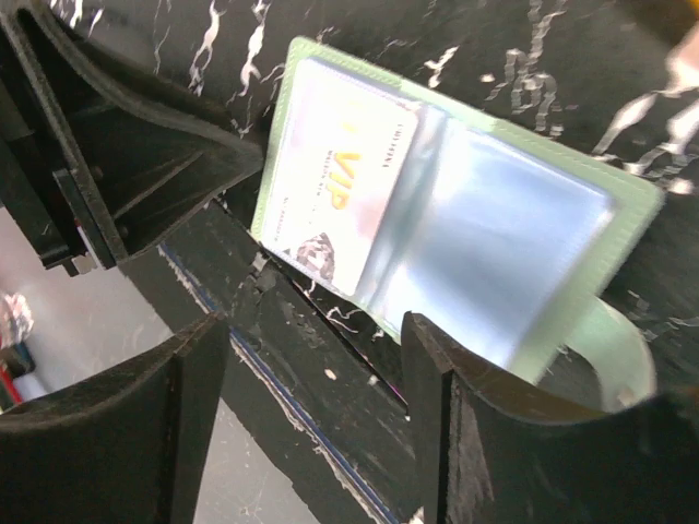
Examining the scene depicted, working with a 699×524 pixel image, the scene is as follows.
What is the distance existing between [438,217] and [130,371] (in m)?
0.14

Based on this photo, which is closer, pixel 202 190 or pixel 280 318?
pixel 202 190

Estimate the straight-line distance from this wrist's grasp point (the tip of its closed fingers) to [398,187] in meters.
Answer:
0.07

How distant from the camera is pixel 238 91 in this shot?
249 millimetres

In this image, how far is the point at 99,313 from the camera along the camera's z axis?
1.389 ft

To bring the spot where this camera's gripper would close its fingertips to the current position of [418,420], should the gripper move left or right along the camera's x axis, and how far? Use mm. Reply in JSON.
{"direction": "right", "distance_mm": 29}

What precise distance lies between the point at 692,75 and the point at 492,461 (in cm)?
13.6

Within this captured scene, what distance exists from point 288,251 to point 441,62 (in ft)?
0.36

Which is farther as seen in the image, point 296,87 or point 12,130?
point 296,87

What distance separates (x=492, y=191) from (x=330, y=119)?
0.07 metres

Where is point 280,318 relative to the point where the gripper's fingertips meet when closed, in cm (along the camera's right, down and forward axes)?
(-2.9, 1.4, 12.7)

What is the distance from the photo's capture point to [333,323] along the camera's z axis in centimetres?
24.9

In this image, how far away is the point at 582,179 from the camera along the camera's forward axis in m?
0.16

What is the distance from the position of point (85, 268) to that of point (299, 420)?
0.16 metres

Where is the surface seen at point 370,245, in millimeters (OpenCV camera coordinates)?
(9, -7, 211)

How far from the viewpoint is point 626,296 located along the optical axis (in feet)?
0.54

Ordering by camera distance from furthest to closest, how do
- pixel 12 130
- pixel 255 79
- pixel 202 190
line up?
pixel 255 79 → pixel 202 190 → pixel 12 130

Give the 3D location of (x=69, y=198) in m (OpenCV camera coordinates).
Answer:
(-0.097, -0.022, 0.161)

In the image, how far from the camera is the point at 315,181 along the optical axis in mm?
217

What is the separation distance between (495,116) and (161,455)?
0.15 m

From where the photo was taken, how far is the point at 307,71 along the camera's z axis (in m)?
0.20

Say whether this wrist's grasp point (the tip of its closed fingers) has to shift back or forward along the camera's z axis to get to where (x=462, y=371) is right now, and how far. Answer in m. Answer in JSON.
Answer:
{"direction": "back", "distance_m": 0.057}

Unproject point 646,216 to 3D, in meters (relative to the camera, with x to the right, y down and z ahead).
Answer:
(0.095, -0.015, 0.154)

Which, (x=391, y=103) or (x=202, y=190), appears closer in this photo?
(x=391, y=103)

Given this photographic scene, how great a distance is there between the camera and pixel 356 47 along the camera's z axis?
0.20 m

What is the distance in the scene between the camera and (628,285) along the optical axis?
16.2cm

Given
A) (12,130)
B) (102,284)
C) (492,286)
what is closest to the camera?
(12,130)
